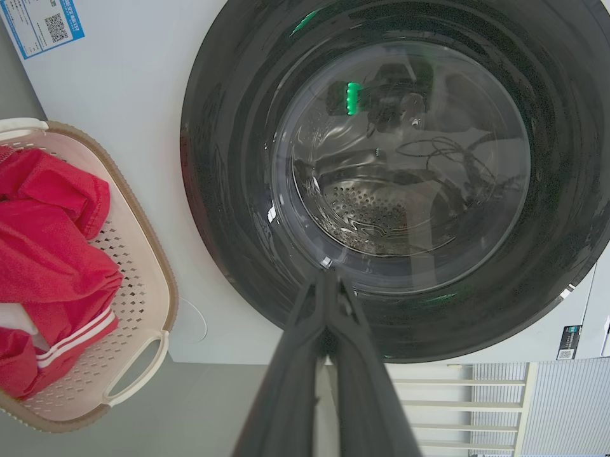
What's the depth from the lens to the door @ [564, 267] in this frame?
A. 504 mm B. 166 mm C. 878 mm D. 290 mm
D
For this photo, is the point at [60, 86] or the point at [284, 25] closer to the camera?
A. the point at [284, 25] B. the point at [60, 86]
A
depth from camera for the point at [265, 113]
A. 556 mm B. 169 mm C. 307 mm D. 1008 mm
C
